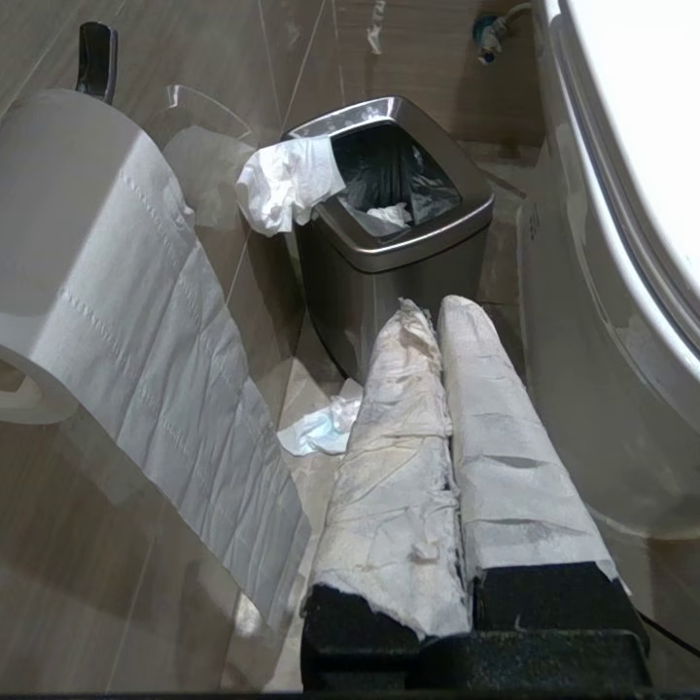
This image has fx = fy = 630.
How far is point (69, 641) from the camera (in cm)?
36.8
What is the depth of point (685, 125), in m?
0.436
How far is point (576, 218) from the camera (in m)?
0.487
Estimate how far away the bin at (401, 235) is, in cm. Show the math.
Actual span: about 20.2 cm
Opposite edges: (299, 250), (489, 223)
Span in the image = sqrt((489 - 299)^2 + (250 - 223)^2) = 192 px
Depth = focal length * actual span / span in the image = 630 * 20.2 / 192 = 66.3 cm
